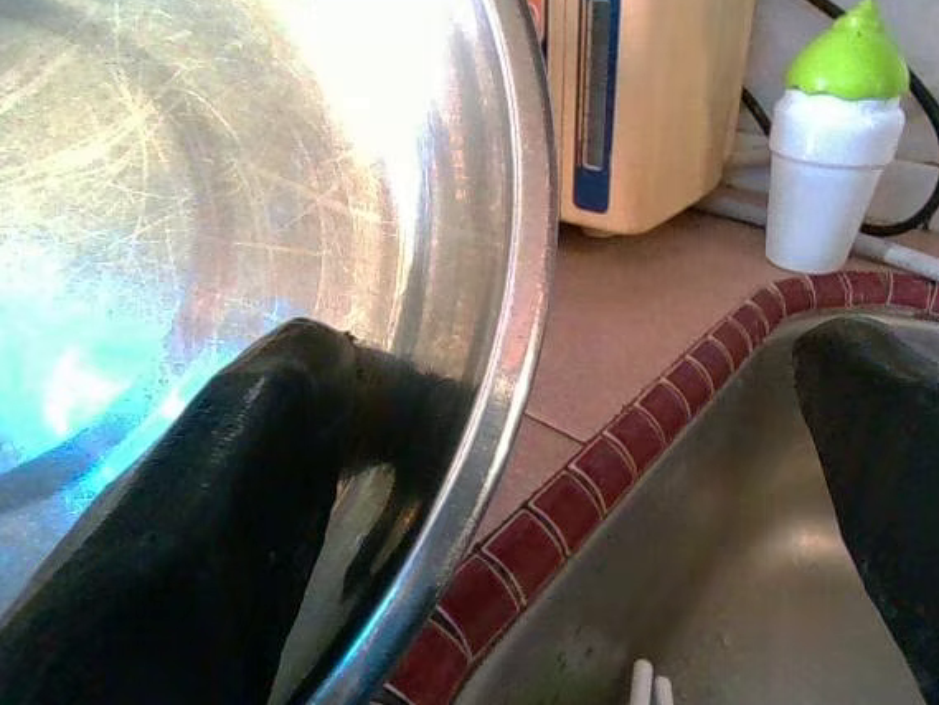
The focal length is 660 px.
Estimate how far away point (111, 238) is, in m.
0.113
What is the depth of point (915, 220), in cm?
33.9
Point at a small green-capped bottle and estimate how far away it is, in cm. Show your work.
Location: (840, 136)
Edge pixels: (777, 265), (882, 17)
Size in pixels = √((882 - 777)² + (265 - 17)²) = 269 px
Physical size ≈ 11.3 cm
Depth = focal length × physical size / size in pixels = 660 × 11.3 / 269 = 27.7 cm
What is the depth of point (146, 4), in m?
0.112
